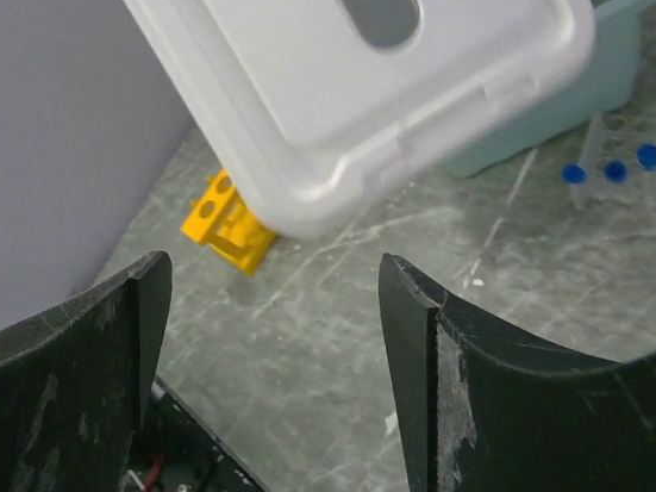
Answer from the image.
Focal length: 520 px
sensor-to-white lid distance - 25.9 centimetres
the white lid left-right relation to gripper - right
